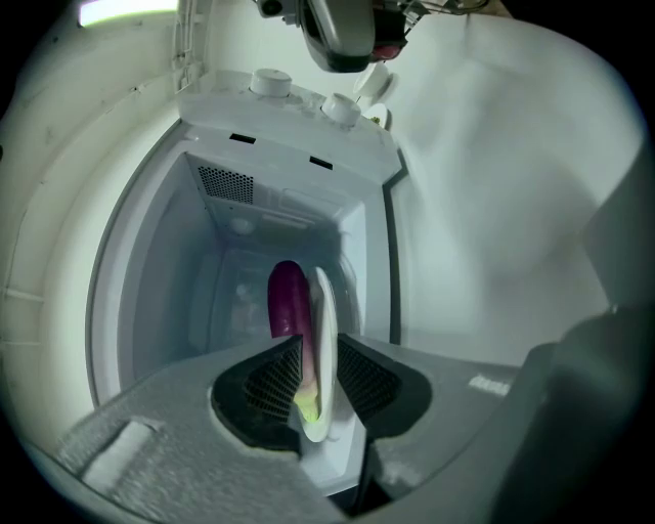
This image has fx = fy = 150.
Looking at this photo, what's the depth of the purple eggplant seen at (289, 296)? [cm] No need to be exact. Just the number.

15

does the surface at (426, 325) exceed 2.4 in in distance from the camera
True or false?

True

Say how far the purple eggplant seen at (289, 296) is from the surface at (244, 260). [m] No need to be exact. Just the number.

0.21

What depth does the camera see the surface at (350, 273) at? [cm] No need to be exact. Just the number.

16

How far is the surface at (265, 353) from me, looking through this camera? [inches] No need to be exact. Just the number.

3

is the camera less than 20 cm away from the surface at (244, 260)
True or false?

False

